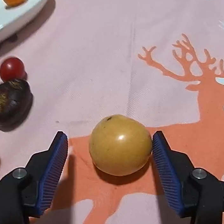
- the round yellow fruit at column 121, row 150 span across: 40 mm
